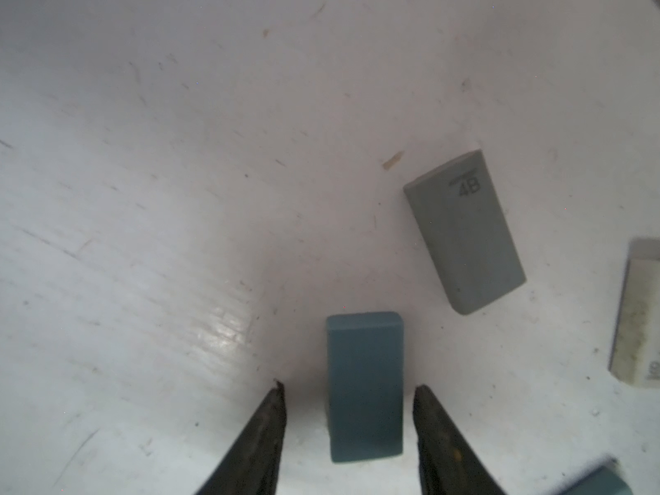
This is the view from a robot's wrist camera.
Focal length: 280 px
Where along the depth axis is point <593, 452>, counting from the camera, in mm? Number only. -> 109
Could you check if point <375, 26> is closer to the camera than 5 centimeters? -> No
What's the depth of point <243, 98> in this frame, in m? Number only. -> 0.083
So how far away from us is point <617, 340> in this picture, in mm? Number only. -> 100
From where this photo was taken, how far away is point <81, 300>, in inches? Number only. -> 3.5
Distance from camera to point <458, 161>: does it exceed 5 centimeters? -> Yes
